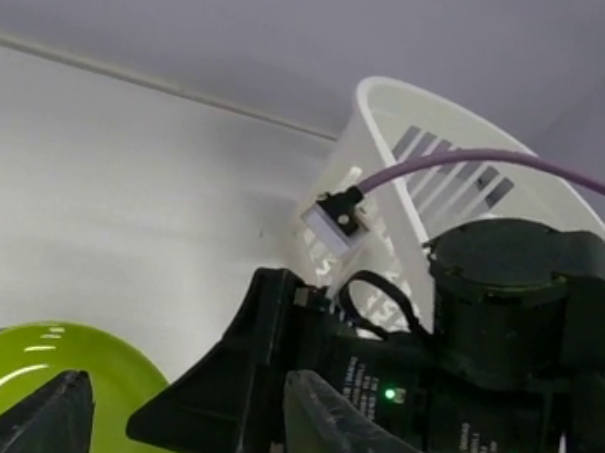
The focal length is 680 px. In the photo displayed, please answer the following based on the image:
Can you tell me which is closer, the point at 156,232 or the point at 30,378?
the point at 30,378

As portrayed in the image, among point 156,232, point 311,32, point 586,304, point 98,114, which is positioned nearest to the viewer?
point 586,304

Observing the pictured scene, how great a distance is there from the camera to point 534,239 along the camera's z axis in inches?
11.04

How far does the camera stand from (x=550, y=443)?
0.889ft

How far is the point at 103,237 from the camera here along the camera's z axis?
54.8cm

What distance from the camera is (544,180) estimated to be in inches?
29.48

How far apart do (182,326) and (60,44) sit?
368 millimetres

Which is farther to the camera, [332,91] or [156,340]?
[332,91]

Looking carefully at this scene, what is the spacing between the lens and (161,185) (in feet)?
2.084

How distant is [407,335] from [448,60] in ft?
2.113

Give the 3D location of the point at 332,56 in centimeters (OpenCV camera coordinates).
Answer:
(3.2, -19.8, 84.2)

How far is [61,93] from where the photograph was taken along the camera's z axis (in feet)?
2.125

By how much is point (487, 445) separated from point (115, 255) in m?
0.355

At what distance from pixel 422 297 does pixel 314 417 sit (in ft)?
1.274

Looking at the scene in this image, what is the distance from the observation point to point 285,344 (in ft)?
1.037

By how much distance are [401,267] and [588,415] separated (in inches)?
10.20

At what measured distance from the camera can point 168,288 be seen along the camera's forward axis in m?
0.550

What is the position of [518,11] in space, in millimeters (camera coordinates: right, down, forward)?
(250, -250, 874)

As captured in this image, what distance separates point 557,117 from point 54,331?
2.727 feet

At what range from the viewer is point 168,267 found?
566 millimetres

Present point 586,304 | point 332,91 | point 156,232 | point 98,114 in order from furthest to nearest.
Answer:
point 332,91 > point 98,114 > point 156,232 > point 586,304

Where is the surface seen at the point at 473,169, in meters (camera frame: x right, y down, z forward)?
(0.175, -0.056, 0.749)

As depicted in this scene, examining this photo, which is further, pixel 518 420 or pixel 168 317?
pixel 168 317
